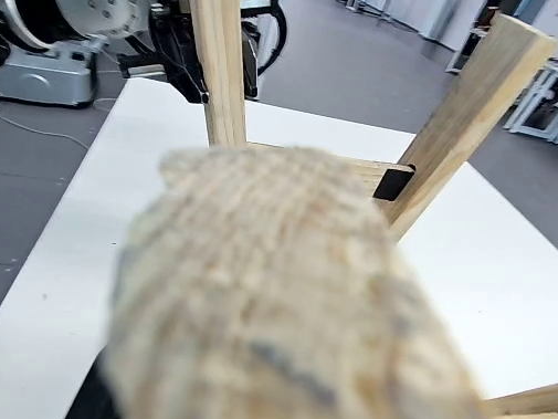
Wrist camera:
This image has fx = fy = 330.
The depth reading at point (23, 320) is two hundred fifty-five millimetres.
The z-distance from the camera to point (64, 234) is three hundred thirty millimetres.
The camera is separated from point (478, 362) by three hundred forty millimetres.
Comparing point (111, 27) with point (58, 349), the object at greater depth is point (111, 27).
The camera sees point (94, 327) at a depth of two hundred sixty-two millimetres.
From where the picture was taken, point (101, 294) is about two hundred eighty-six millimetres away.
